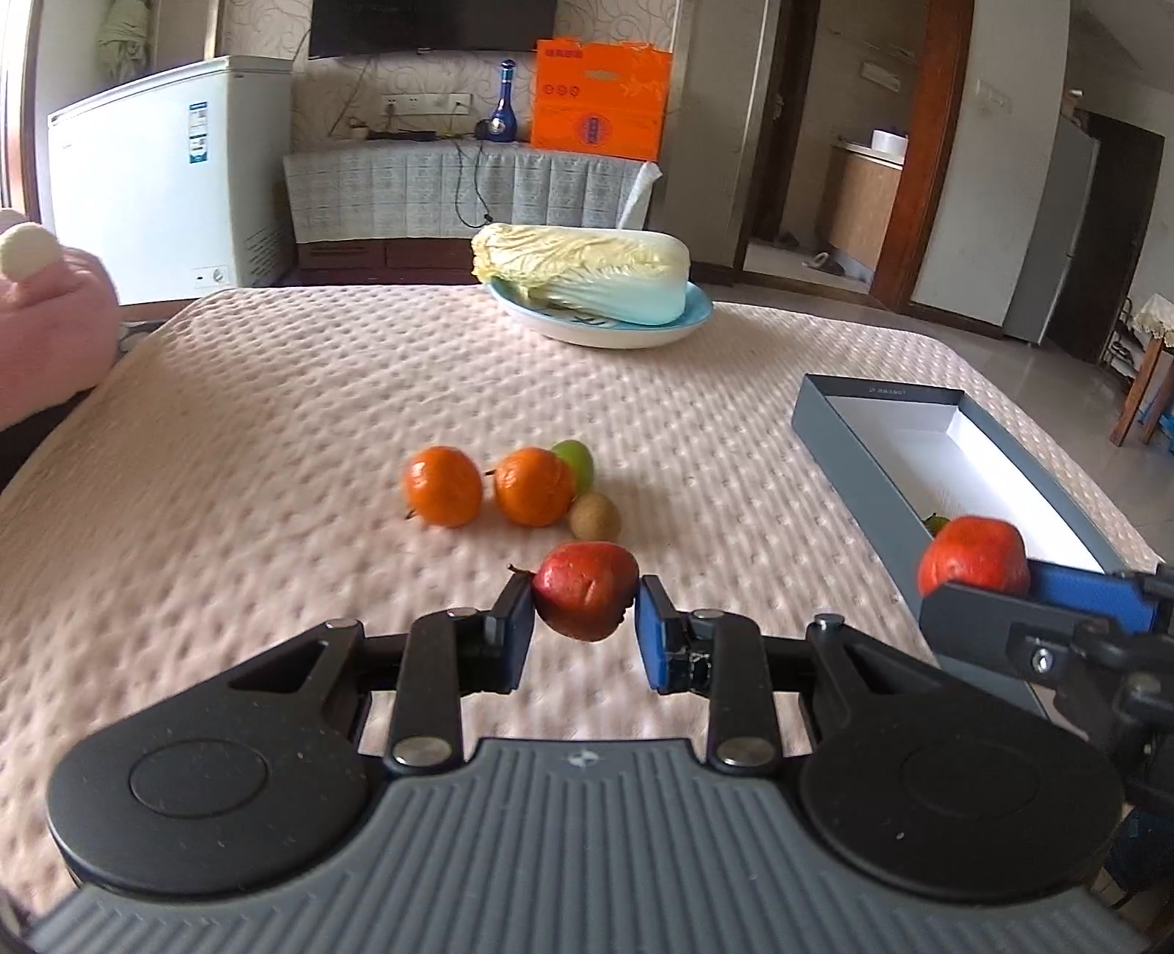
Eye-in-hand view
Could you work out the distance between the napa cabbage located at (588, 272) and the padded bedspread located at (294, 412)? ~10.2 inches
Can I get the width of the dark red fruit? ~1.0 inches
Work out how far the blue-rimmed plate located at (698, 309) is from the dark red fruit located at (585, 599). ~15.5 inches
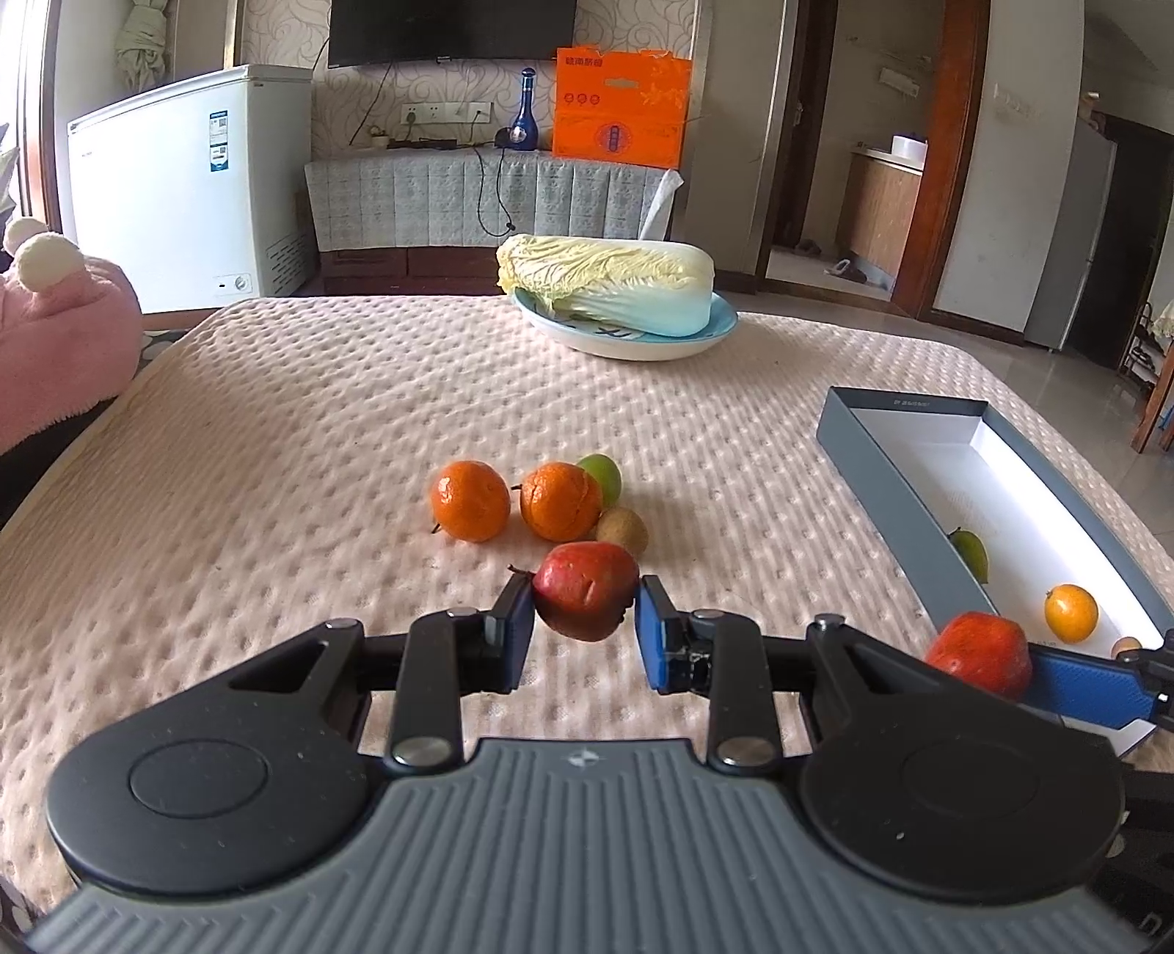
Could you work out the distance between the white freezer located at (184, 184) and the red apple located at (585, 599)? ~73.4 inches
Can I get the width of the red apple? ~1.0 inches
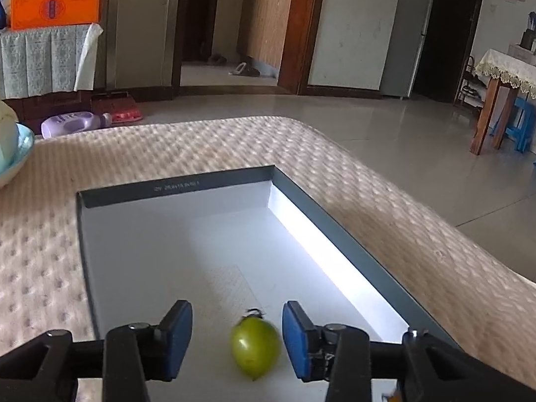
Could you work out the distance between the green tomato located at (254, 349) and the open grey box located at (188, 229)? ~5.3 inches
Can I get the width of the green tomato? ~1.1 inches
